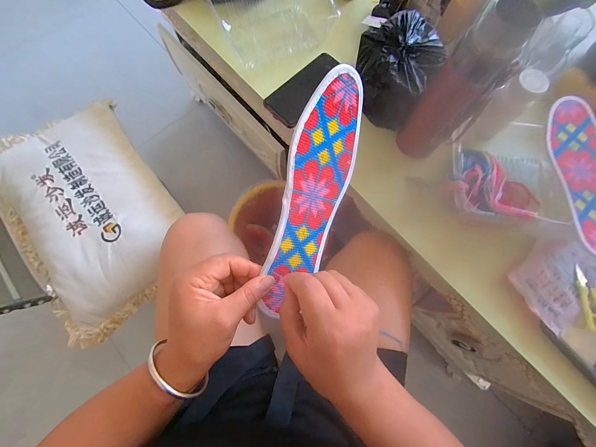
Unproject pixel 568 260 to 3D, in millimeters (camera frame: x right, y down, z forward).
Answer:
(412, 57, 385)

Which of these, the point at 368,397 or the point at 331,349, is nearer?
the point at 331,349

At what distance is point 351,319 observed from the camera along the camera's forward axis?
0.192 m

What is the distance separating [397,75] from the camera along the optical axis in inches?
15.18

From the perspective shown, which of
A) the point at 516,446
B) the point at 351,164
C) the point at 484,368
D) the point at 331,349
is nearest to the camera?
the point at 331,349

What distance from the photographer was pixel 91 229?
20.71 inches

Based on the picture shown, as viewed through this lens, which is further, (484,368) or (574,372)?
(484,368)

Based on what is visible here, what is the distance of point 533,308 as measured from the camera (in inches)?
14.42

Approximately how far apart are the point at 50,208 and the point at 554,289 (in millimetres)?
919

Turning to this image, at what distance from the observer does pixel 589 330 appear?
1.166 feet

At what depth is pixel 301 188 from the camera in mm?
245

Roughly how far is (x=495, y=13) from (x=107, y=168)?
0.687 metres

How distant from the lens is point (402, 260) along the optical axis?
0.426 m

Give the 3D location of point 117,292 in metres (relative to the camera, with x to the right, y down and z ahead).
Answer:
(-0.373, 0.141, 0.520)

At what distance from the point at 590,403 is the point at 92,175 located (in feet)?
3.121

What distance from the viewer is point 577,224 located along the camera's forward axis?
34.8 centimetres

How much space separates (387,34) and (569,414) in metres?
0.647

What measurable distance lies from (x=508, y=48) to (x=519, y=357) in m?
0.417

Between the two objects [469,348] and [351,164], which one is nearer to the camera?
[351,164]

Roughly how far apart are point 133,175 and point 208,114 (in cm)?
62.2

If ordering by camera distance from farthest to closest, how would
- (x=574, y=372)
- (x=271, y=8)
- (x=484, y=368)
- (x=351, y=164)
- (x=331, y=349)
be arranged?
(x=484, y=368) > (x=271, y=8) > (x=574, y=372) > (x=351, y=164) > (x=331, y=349)

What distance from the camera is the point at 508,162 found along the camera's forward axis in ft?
1.445

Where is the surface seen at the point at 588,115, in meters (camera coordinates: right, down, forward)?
(0.445, -0.165, 0.388)
